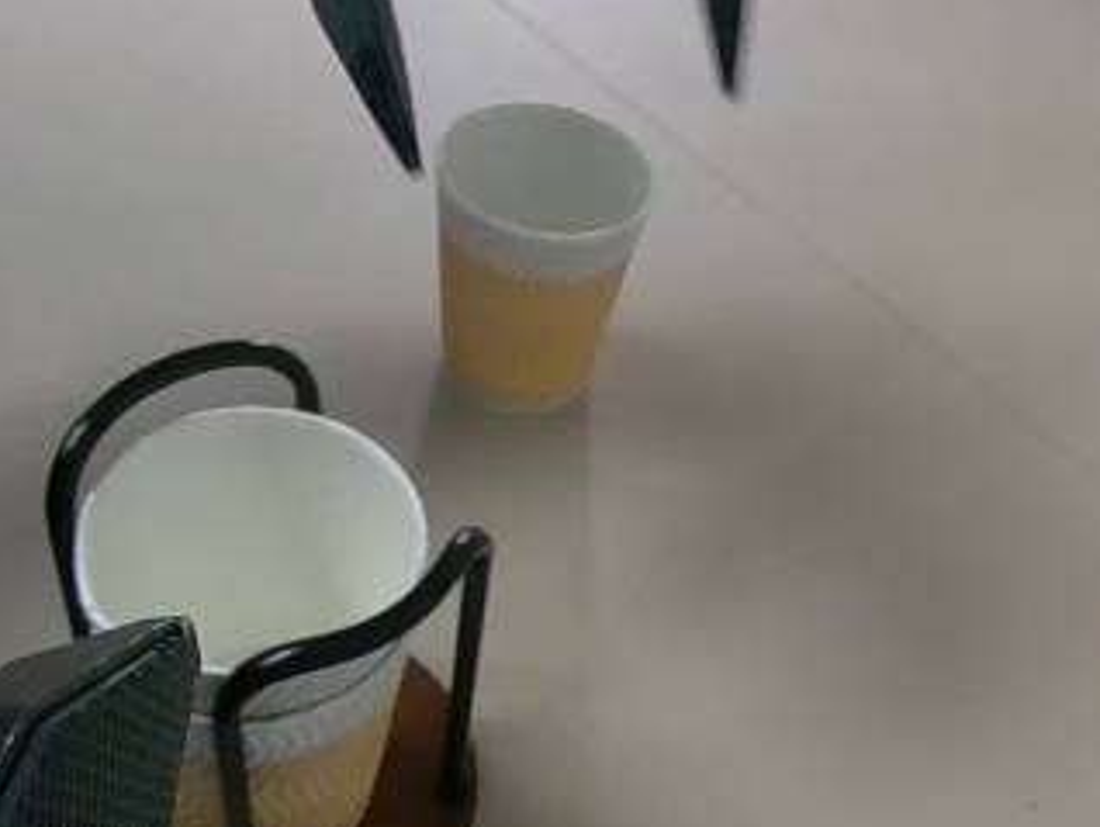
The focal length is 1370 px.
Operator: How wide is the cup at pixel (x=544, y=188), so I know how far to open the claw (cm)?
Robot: 5.9cm.
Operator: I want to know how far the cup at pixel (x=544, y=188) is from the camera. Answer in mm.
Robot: 447mm.
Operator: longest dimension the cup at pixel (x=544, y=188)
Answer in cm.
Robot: 9.8cm.
